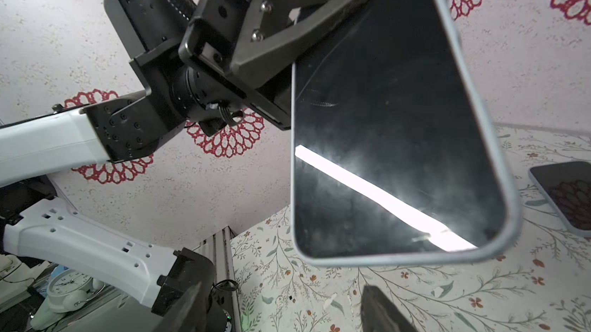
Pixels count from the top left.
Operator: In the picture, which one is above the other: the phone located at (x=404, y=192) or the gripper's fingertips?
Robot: The phone located at (x=404, y=192).
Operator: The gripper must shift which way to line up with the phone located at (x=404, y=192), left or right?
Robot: Right.
